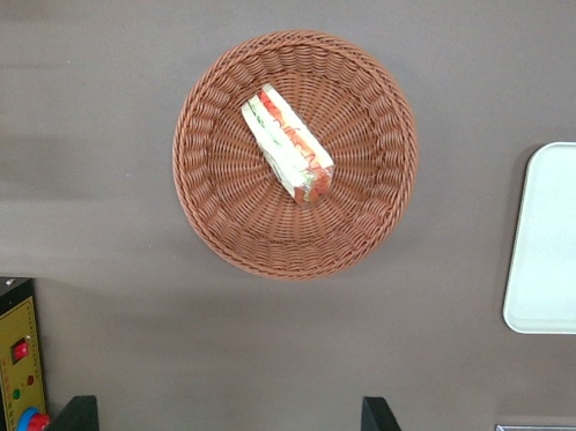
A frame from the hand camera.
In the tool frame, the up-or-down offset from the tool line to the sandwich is 4.8 inches up.
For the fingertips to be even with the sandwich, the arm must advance 13.9 inches.
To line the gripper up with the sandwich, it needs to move 1.4 inches to the right.
